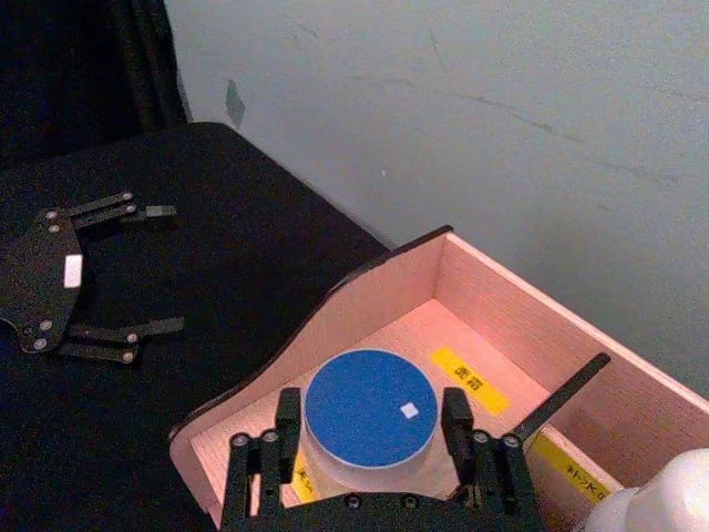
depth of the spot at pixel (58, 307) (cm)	22.6
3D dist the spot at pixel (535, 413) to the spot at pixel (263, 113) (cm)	53.0
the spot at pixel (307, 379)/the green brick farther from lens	not visible
